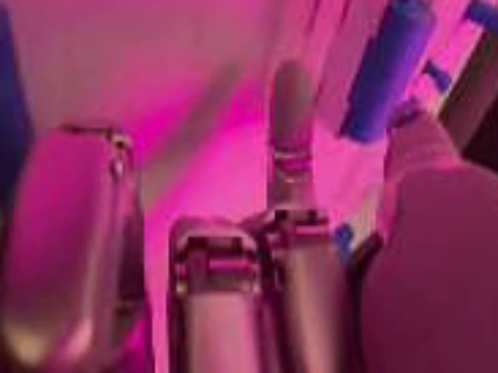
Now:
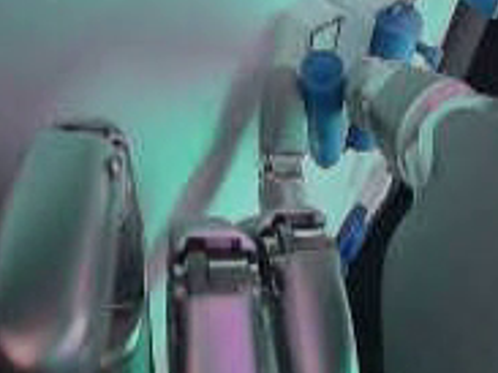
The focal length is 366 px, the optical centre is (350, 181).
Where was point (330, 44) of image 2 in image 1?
[340, 7]
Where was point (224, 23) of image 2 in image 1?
out of view
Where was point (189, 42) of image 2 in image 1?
out of view
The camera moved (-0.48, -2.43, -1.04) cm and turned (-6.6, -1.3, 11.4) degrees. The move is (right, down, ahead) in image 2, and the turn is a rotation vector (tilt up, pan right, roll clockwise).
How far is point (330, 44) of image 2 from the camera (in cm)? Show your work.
Match in image 1: (340, 7)
Lens distortion: too large to triangulate
Estimated depth ≈ 12.9 cm
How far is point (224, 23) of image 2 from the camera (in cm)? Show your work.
Match in image 1: out of view, so can't triangulate
Estimated depth ≈ 9.8 cm
